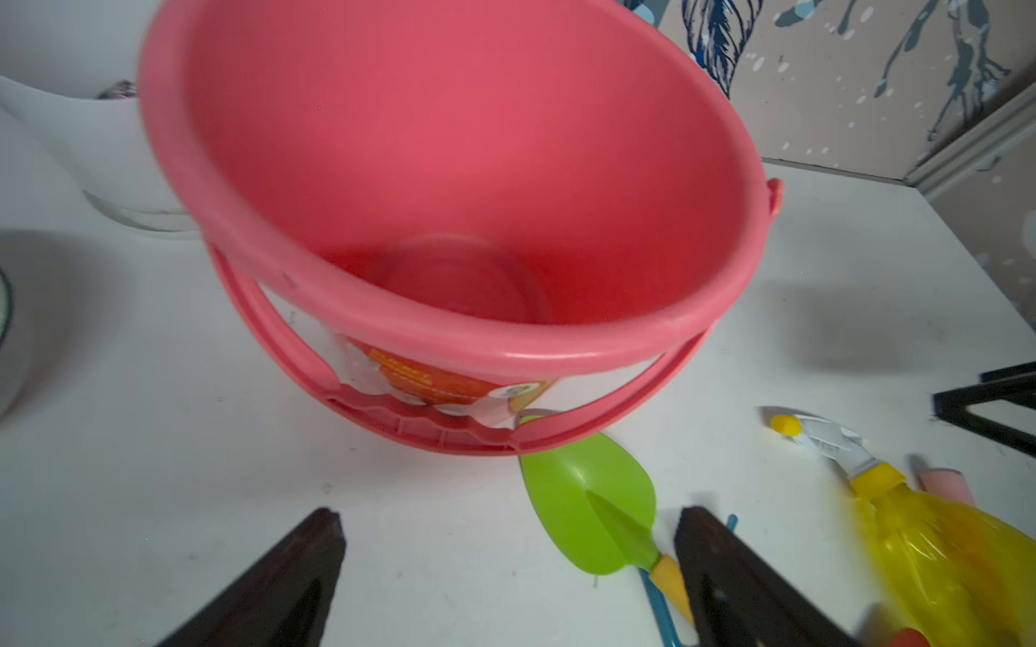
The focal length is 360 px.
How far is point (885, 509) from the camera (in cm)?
27.1
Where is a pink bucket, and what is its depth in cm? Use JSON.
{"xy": [483, 178], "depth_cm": 26.6}
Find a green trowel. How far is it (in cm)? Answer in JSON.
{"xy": [591, 490], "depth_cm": 24.5}
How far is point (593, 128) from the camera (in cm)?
21.9
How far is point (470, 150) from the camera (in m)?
0.252
